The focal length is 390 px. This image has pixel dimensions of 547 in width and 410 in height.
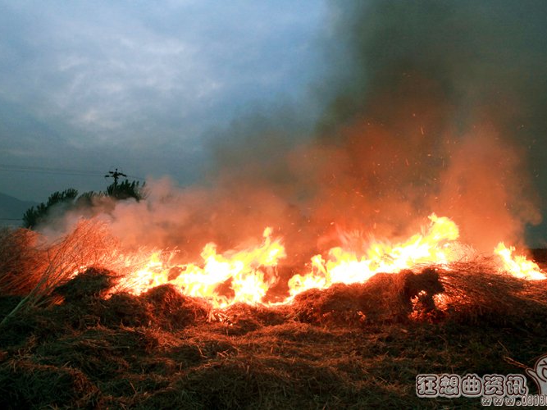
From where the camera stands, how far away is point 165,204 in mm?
13788

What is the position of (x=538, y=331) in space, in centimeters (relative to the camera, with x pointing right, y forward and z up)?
(383, 556, -184)

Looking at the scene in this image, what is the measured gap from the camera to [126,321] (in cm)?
591

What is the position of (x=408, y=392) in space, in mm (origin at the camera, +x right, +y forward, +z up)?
(1360, 3874, -1884)

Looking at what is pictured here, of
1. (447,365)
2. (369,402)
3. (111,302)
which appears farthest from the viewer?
(111,302)

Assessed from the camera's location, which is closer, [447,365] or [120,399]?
[120,399]

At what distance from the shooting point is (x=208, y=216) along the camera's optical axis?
15238 millimetres

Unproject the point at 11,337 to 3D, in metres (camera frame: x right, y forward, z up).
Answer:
(-3.39, 5.04, -1.72)

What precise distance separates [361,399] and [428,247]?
590 cm

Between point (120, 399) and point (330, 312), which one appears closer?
point (120, 399)

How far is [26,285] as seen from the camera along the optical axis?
7.28 m

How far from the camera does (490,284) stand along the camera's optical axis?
240 inches

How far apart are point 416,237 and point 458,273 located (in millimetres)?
2876

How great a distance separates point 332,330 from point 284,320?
101 centimetres

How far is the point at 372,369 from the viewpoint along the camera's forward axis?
4.47m

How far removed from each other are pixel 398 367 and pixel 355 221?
942 cm

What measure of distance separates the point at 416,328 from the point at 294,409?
10.1 feet

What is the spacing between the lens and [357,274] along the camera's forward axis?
327 inches

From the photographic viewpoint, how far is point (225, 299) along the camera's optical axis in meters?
7.70

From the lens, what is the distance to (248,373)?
3970 mm

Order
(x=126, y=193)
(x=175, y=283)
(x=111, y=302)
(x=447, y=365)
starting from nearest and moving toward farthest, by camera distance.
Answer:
(x=447, y=365), (x=111, y=302), (x=175, y=283), (x=126, y=193)

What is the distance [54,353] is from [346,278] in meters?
5.58
